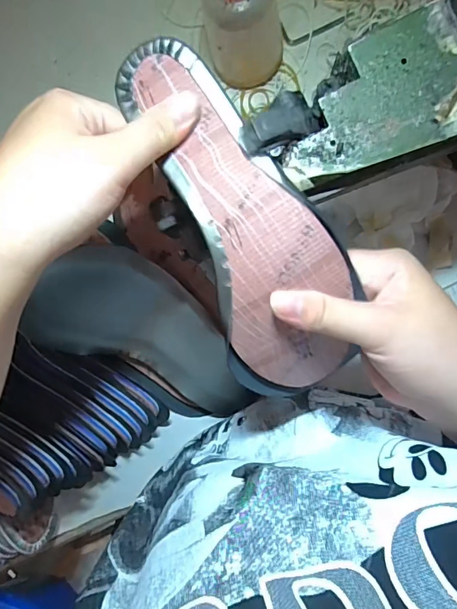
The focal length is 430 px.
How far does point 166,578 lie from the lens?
21.5 cm

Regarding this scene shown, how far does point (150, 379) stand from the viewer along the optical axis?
41.2 cm

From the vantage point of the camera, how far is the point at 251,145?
0.22m

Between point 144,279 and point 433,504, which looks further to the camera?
point 144,279

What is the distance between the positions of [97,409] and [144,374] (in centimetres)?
5.2

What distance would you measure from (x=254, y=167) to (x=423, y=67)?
100 millimetres

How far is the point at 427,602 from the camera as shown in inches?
6.28

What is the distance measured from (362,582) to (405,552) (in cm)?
2.3

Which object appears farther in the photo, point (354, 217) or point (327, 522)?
point (354, 217)

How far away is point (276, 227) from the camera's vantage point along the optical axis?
0.23 meters

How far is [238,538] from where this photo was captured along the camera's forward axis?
0.21 m

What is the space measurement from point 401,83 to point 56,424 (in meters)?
0.36

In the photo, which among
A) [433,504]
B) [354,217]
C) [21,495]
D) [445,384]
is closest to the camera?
[433,504]

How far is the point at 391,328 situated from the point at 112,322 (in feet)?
0.78

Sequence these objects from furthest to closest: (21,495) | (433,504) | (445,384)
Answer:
(21,495)
(445,384)
(433,504)

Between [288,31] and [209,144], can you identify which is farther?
[288,31]

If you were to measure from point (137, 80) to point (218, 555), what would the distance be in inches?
9.57

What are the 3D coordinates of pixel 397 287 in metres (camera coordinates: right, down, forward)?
(0.091, -0.009, 0.234)

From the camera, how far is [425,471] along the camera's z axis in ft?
0.76

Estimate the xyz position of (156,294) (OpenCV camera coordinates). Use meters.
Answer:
(-0.063, -0.009, 0.379)

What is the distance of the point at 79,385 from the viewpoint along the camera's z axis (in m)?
0.39

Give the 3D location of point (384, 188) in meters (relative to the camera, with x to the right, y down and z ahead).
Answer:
(0.137, -0.101, 0.380)

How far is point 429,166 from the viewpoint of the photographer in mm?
388
